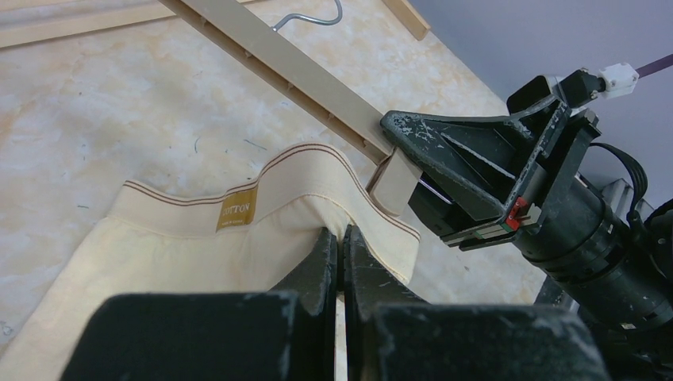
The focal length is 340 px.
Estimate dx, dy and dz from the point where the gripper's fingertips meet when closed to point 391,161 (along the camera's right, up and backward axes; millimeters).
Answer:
(26, 35, -34)

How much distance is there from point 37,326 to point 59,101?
0.186 meters

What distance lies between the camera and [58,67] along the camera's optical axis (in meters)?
0.307

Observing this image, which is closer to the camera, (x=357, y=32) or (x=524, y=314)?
(x=524, y=314)

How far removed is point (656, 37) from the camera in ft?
1.433

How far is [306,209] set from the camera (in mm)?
145

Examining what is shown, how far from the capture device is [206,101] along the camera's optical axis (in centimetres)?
34.6

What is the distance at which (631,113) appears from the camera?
49.7cm

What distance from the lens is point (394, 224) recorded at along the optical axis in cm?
17.5

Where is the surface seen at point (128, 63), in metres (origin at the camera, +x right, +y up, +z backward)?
(-0.211, 0.125, -0.334)

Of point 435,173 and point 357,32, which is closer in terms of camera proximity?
point 435,173

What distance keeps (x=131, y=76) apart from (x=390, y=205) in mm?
299

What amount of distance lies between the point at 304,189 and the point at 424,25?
0.462 meters

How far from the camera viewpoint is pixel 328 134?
38.5 cm

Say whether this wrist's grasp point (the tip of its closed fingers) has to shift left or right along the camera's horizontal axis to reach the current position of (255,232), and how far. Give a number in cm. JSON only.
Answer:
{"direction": "left", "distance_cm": 4.1}

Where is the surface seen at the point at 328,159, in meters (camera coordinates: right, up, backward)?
(-0.006, 0.014, -0.158)

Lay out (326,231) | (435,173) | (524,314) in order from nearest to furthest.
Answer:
1. (524,314)
2. (326,231)
3. (435,173)

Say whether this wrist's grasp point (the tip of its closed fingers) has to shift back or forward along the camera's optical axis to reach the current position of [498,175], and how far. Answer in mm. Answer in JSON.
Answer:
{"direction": "forward", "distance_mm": 38}

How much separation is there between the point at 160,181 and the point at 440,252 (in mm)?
286

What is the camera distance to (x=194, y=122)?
1.090ft

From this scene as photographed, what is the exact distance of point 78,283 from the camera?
244 millimetres

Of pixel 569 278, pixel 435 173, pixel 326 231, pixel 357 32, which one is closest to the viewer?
pixel 326 231

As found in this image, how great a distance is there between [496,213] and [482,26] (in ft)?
1.622

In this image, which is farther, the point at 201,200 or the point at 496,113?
the point at 496,113

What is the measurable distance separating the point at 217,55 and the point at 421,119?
282mm

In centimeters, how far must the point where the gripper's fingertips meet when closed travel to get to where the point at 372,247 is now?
1.7

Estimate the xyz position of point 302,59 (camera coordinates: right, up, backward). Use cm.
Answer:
(-2.1, 7.0, -18.5)
